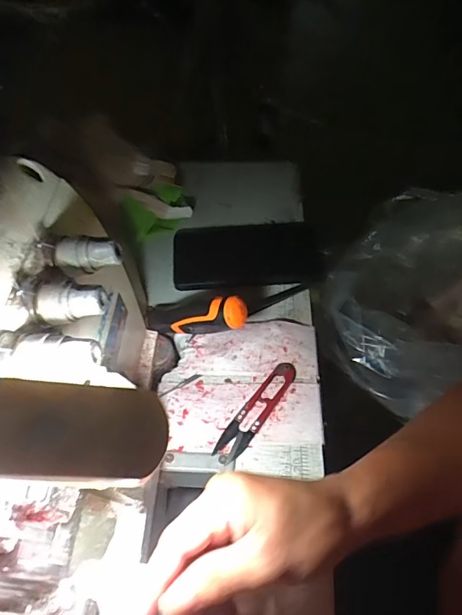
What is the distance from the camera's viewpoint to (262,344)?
1.353 feet

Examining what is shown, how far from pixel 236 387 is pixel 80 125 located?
1.003 ft

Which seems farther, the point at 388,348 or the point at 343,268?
the point at 343,268

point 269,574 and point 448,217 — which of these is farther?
point 448,217

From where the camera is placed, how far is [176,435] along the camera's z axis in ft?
1.220

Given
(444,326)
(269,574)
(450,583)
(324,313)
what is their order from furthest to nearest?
(444,326)
(324,313)
(450,583)
(269,574)

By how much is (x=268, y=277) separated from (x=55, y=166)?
0.241m

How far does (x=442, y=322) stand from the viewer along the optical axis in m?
0.586

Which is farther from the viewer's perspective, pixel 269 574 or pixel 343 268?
pixel 343 268

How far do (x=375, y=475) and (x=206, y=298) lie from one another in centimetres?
25.6

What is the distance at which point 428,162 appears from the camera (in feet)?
1.996

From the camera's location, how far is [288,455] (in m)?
0.365

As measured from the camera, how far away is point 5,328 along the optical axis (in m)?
0.210

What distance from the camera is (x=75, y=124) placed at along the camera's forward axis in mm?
442

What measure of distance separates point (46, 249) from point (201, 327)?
0.174 meters

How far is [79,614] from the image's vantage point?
0.697 feet

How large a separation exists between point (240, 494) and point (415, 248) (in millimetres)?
466

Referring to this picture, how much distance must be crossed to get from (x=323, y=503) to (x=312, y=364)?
0.193 meters

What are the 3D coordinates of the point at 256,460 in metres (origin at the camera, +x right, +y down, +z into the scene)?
(0.021, 0.127, 0.363)

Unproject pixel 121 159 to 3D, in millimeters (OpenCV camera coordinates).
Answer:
(-115, -156, 460)

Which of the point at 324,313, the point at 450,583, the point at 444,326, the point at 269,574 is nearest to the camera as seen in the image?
the point at 269,574

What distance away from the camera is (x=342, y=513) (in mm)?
230

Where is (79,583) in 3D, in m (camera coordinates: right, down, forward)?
(-0.076, 0.138, 0.219)
